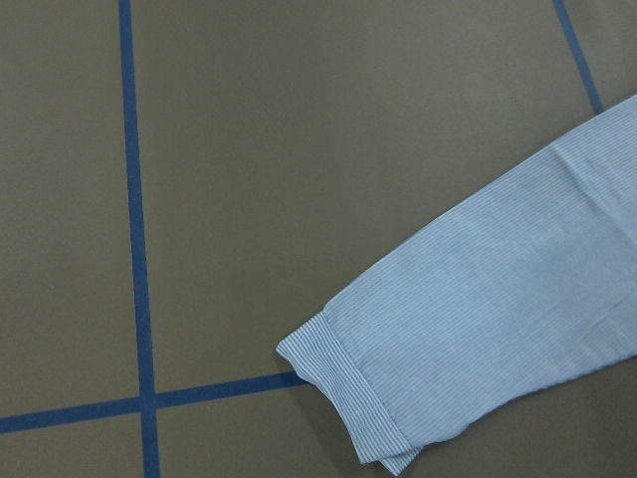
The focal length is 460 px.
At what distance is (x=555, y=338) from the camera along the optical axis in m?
0.348

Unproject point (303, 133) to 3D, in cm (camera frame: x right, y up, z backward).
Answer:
(-1.3, 8.8, -37.8)

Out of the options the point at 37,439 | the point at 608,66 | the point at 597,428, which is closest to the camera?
the point at 37,439

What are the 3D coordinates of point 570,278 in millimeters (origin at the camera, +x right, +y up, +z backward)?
(197, -29, -362)

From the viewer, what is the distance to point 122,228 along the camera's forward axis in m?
0.344

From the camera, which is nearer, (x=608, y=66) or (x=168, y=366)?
(x=168, y=366)

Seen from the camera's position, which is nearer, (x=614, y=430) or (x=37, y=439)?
(x=37, y=439)

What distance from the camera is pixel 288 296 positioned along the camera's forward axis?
0.342m

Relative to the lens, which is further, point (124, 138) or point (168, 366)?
point (124, 138)

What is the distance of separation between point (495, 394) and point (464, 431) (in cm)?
3.4

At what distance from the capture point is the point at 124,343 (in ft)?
1.060

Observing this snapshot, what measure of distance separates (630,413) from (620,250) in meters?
0.125

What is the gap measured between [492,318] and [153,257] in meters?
0.255

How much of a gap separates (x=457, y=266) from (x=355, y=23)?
23.2 cm

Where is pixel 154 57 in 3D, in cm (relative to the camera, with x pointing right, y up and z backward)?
(-13.7, 15.3, -38.5)

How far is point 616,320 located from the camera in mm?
356

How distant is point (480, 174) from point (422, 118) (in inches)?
2.67

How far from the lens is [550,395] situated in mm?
339

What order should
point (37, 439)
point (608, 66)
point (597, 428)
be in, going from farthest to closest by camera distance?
point (608, 66)
point (597, 428)
point (37, 439)

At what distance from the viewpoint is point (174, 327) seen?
32.9 cm

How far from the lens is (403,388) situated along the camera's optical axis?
32.6 centimetres

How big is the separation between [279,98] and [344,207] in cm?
10.9

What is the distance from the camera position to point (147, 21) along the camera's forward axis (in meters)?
0.394
